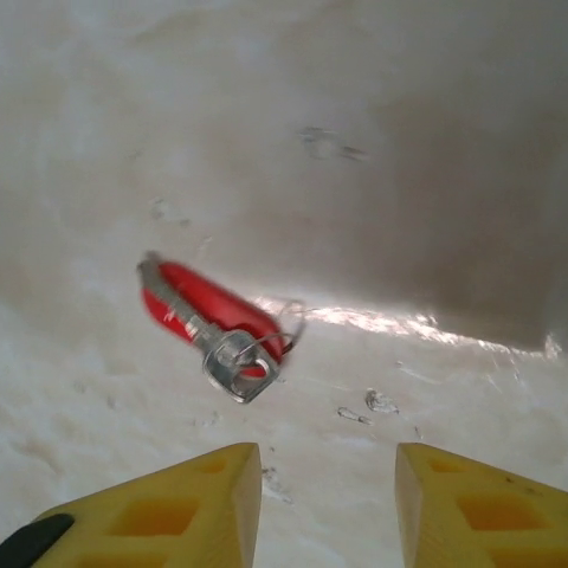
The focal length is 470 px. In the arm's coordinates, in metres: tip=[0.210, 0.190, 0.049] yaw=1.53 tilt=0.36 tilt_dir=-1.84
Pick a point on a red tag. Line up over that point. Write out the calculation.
Red tag: at (226, 310)
Going straight down, the gripper lands at: (378, 366)
Offset right in the picture ≈ -0.044 m
Offset up in the picture ≈ 0.011 m
Picture right, in the arm's axes = (cos(yaw), sin(yaw)) = (cos(1.53), sin(1.53)) = (0.041, 0.999)
Picture up, in the arm's axes = (-sin(yaw), cos(yaw)) = (-0.999, 0.041)
Move = offset right × picture right + offset up × picture up = -0.044 × (0.041, 0.999) + 0.011 × (-0.999, 0.041) = (-0.013, -0.044) m
Goal = tip + move = (0.210, 0.190) + (-0.013, -0.044) = (0.197, 0.146) m
Length of the move = √((-0.013)² + (-0.044)²) = 0.046 m
Lined up to begin with (within 0.02 m)? 0.046 ≥ 0.02, so no
